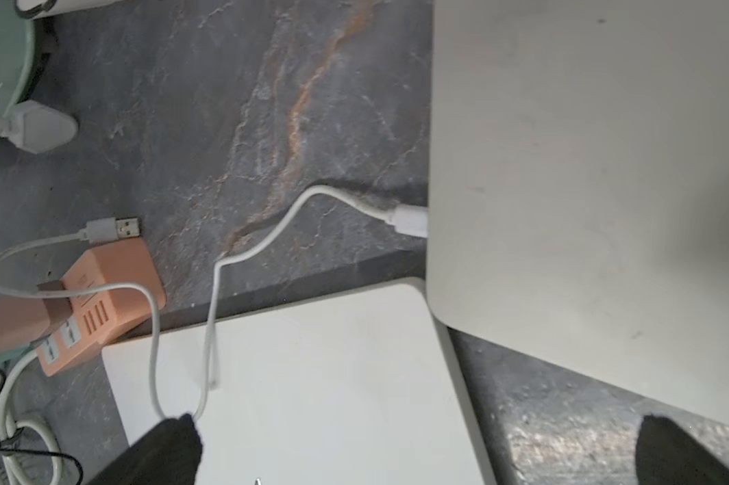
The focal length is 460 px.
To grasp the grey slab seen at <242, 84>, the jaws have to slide left.
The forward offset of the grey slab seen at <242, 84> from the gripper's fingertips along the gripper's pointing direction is 163mm.
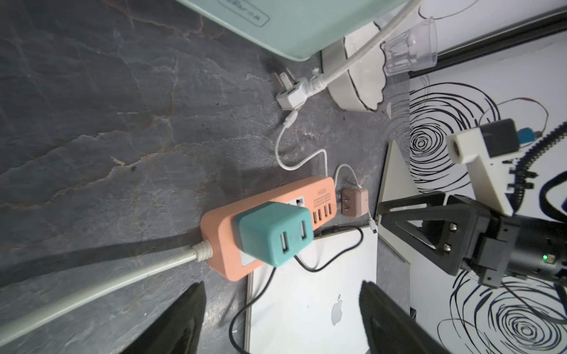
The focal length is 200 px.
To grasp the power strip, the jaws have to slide right.
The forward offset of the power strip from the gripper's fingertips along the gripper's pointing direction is 123mm.
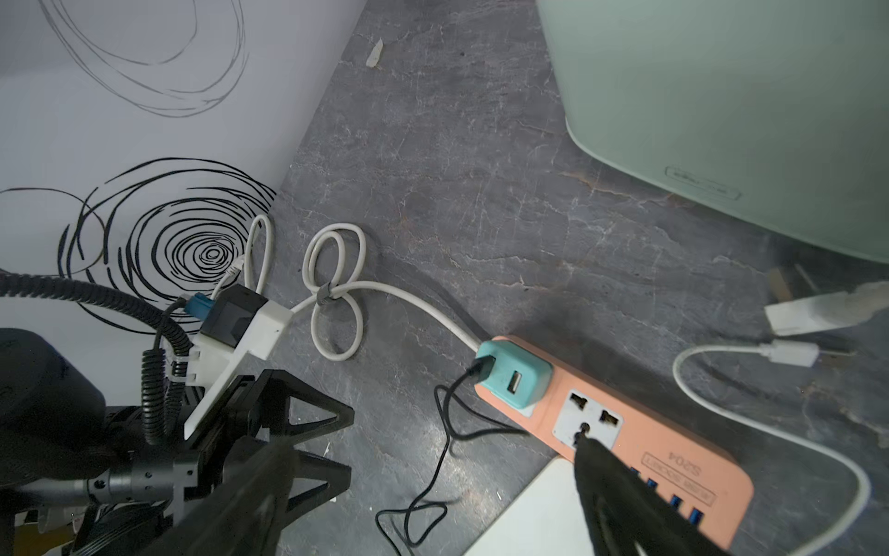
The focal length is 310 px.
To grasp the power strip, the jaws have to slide right.
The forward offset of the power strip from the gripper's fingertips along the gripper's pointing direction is 49mm.
